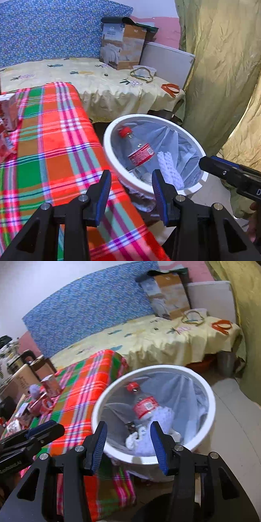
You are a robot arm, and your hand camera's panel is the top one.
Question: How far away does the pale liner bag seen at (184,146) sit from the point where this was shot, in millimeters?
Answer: 349 millimeters.

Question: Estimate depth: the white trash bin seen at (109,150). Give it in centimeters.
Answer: 22.5 centimeters.

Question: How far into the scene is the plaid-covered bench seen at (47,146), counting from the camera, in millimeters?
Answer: 197 millimeters.

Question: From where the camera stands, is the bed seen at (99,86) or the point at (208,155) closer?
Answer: The bed seen at (99,86).

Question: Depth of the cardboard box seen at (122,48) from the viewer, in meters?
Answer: 1.087 meters.

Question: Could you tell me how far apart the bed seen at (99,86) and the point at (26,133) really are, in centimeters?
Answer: 52.3 centimeters.

